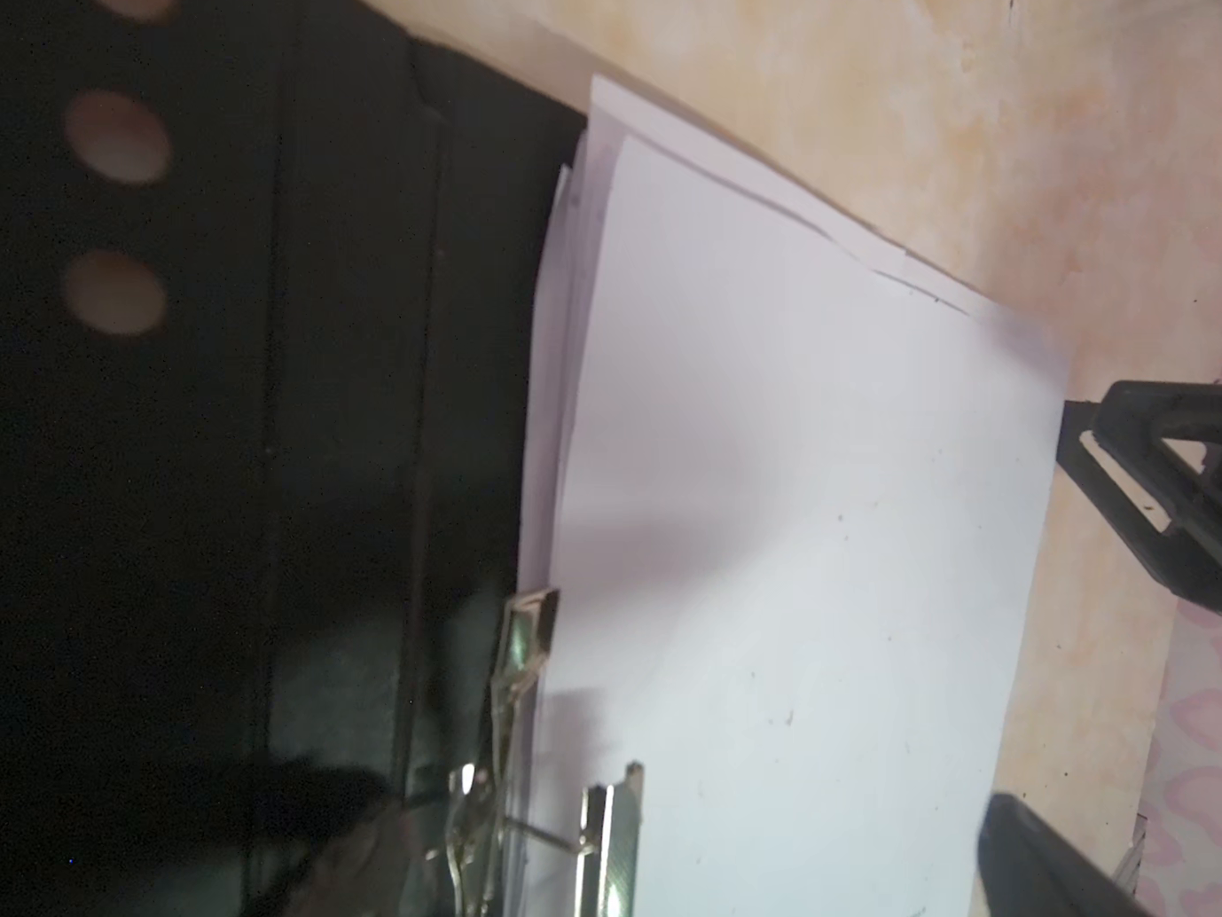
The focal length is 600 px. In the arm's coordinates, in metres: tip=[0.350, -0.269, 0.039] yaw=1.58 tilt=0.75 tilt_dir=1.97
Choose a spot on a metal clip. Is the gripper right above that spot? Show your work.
Metal clip: at (602, 877)
Where the gripper would land: (585, 744)
Offset right in the image ≈ 0.000 m
Offset up in the image ≈ -0.025 m
Image right, in the arm's axes = (cos(yaw), sin(yaw)) = (cos(1.58), sin(1.58)) = (-0.009, 1.000)
Image up, in the arm's axes = (-sin(yaw), cos(yaw)) = (-1.000, -0.009)
Move = offset right · image right + offset up · image up = 0.000 · (-0.009, 1.000) + (-0.025) · (-1.000, -0.009) = (0.025, 0.000) m
Goal = tip + move = (0.350, -0.269) + (0.025, 0.000) = (0.375, -0.269) m
Length of the move = √(0.025² + 0.000²) = 0.025 m
Lined up (within 0.02 m)? 0.025 ≥ 0.02, so no
